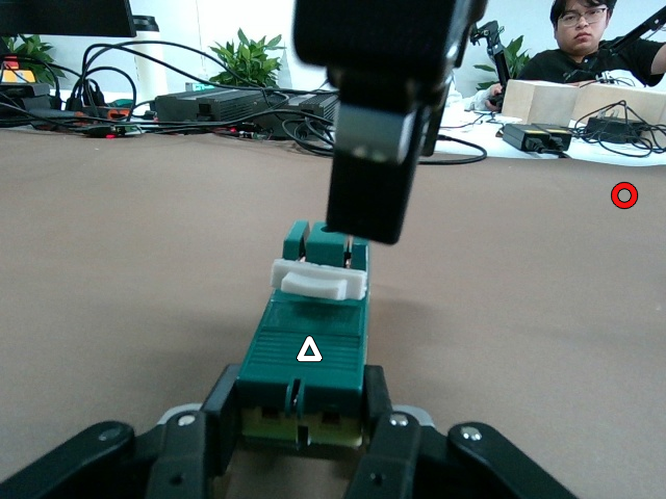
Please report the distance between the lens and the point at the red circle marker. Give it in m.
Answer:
0.436 metres
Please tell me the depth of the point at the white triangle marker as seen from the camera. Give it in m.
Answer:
0.146 metres
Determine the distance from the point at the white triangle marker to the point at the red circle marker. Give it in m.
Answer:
0.447 metres
